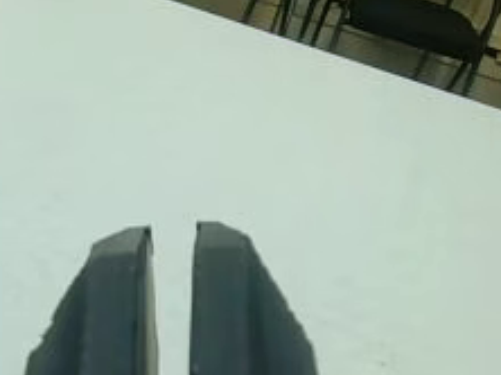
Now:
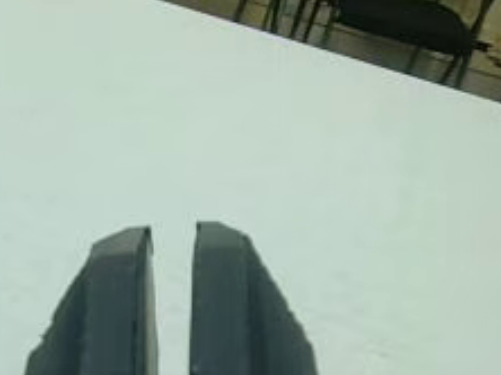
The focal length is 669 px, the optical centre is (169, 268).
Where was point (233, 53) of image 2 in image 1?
[239, 54]
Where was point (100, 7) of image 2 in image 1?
[108, 6]
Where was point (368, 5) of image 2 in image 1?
[379, 8]
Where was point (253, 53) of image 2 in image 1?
[260, 54]
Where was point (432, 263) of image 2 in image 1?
[433, 271]
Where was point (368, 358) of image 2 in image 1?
[367, 365]
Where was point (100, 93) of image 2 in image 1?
[107, 92]
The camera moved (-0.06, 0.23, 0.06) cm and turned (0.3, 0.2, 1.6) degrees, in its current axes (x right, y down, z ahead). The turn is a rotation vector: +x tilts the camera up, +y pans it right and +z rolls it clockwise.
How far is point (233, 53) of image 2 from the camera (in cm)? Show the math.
Match in image 1: (239, 54)
Lens distortion: small
Without the rotation = (239, 54) rotated by (-0.3, -0.2, -1.6) degrees = (231, 56)
Disparity in y = 56 − 53 = 3 px, too small to triangulate
Depth ≈ 55.5 cm
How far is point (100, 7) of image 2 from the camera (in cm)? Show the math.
Match in image 1: (108, 6)
Lens distortion: small
Without the rotation = (108, 6) rotated by (-0.3, -0.2, -1.6) degrees = (99, 12)
Disparity in y = 12 − 7 = 5 px, too small to triangulate
Depth ≈ 58.1 cm
